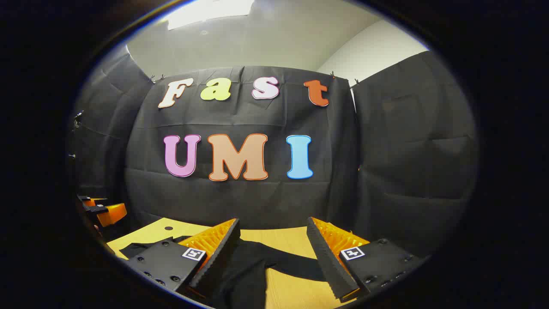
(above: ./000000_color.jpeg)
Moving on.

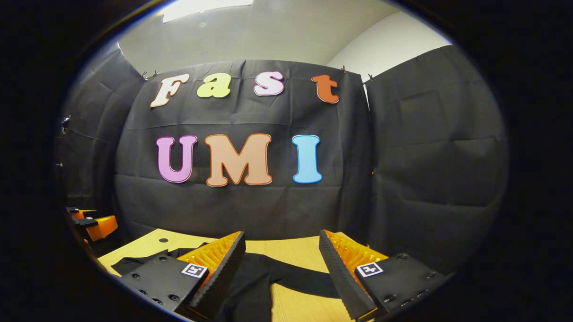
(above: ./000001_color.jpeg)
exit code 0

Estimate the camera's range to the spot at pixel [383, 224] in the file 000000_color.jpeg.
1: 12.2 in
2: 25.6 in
2
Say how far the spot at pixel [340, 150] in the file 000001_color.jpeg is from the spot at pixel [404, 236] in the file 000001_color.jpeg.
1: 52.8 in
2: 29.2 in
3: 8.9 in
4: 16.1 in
2
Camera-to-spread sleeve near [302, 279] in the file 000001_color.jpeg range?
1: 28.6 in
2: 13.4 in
2
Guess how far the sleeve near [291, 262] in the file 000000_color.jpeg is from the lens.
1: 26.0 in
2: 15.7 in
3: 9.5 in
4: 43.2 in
2
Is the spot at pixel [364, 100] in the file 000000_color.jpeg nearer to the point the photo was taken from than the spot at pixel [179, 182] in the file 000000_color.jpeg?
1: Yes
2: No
2
